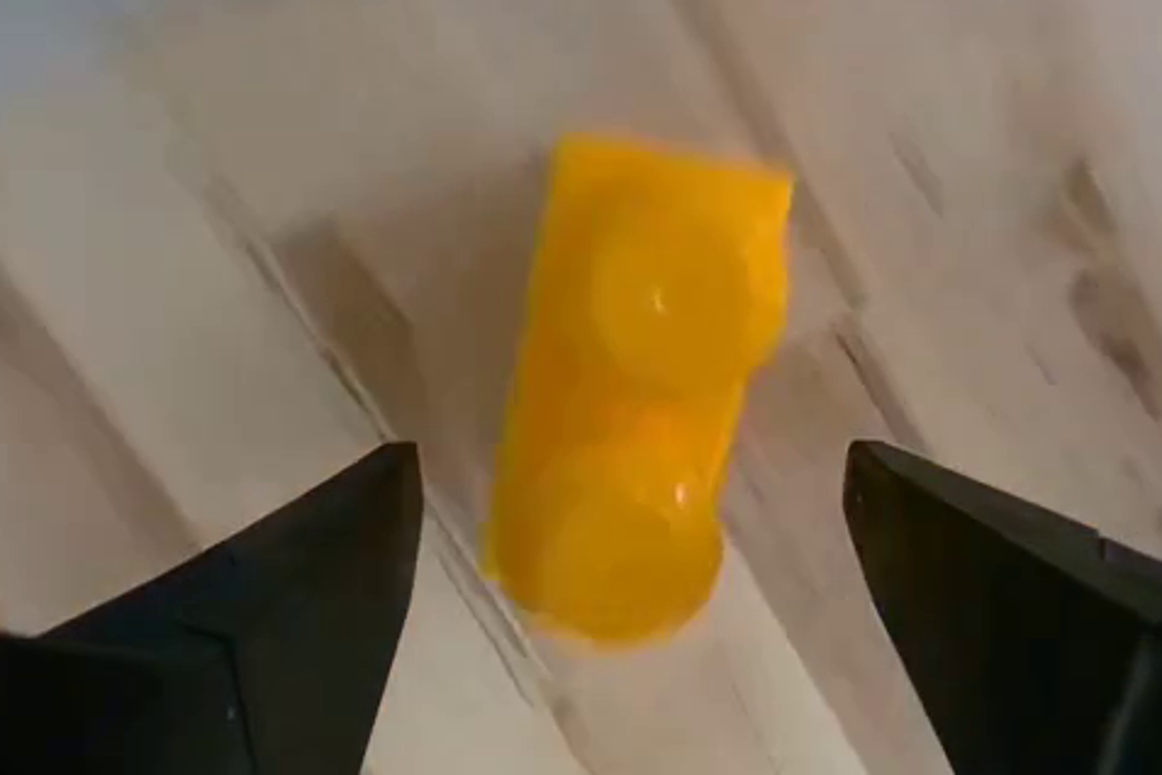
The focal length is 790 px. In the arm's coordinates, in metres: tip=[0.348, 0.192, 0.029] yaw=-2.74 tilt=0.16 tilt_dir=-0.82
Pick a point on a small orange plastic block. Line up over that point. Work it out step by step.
Small orange plastic block: pixel (658, 271)
Where the gripper would land: (644, 471)
Gap right in the picture ≈ 0.000 m
Gap up in the picture ≈ 0.030 m
Picture right, in the arm's axes = (cos(yaw), sin(yaw)) = (cos(-2.74), sin(-2.74)) = (-0.920, -0.391)
Picture up, in the arm's axes = (-sin(yaw), cos(yaw)) = (0.391, -0.920)
Move = gap right × picture right + gap up × picture up = 0.000 × (-0.920, -0.391) + 0.030 × (0.391, -0.920) = (0.012, -0.028) m
Goal = tip + move = (0.348, 0.192) + (0.012, -0.028) = (0.360, 0.164) m
Distance to move = √(0.012² + (-0.028)²) = 0.030 m
Lined up before moving (within 0.02 m)? 0.030 ≥ 0.02, so no
